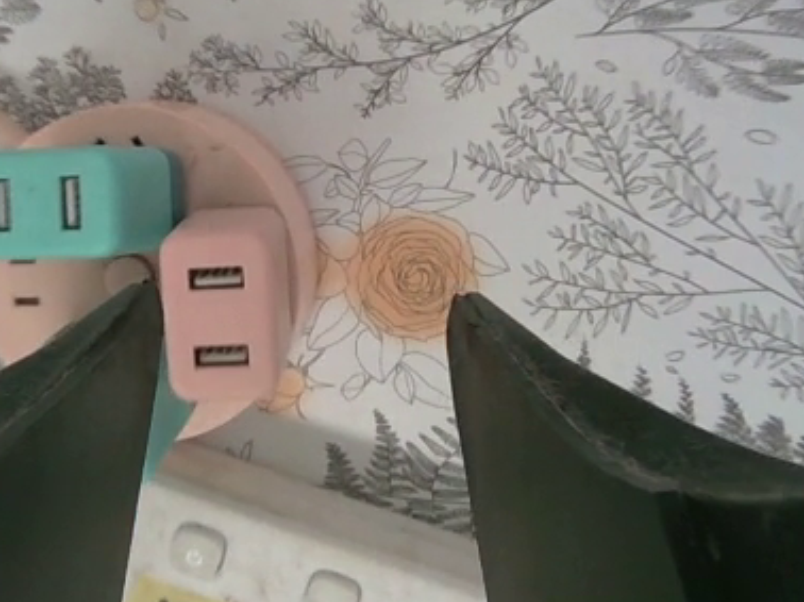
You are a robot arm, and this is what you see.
If you number the objects in this photo along a horizontal line so that the pink plug at (220, 311) gets a smaller number than the light-teal plug at (64, 205), do you start counting from the right or left?
[A] left
[B] right
[B] right
If the gripper were directly over the light-teal plug at (64, 205) but should be over the round pink socket at (241, 152), which way should it shift to correct the error, left or right?
[A] right
[B] left
[A] right
Tapping the round pink socket at (241, 152) on its right edge sends it which way, away from the centre or toward the centre of the image?
[A] toward the centre
[B] away from the centre
[B] away from the centre
In a NumPy image array indexed as img[row, col] with row 0 at the top, is the row index of the pink plug at (220, 311) larger than that of the light-teal plug at (64, 205)?
[A] yes
[B] no
[A] yes
